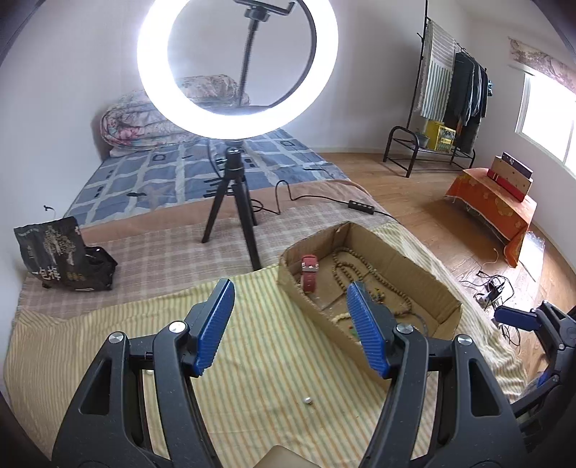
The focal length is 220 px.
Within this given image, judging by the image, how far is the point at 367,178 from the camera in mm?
1551

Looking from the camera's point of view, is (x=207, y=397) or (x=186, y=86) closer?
(x=207, y=397)

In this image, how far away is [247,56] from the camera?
0.206m

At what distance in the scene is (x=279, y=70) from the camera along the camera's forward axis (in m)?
1.308

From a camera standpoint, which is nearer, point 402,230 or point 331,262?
point 331,262

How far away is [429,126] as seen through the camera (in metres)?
1.670

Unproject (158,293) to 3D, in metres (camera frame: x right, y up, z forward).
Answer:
(-0.212, -0.107, 0.306)

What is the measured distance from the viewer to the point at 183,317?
0.910 feet

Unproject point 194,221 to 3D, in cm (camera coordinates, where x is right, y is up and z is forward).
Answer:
(-20.7, 1.3, 45.9)

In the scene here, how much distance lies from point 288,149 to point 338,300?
0.764 m

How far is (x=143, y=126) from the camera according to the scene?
790mm

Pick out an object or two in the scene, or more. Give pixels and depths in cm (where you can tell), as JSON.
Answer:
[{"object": "black tripod", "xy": [244, 216], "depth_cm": 34.4}, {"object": "black bag", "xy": [61, 257]}, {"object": "red watch", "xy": [309, 273], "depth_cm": 29.8}, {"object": "shallow cardboard box", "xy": [406, 266], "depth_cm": 32.9}, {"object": "long brown bead necklace", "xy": [345, 268]}, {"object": "small pearl-like bead", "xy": [308, 400], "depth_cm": 20.6}]

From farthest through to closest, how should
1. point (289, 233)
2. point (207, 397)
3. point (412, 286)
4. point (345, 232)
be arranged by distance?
point (289, 233), point (345, 232), point (412, 286), point (207, 397)

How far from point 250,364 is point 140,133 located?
3.436 ft

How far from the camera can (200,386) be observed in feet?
0.674

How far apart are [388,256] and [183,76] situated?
60.55 inches

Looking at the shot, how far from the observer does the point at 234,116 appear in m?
0.250

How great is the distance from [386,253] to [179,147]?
0.944m
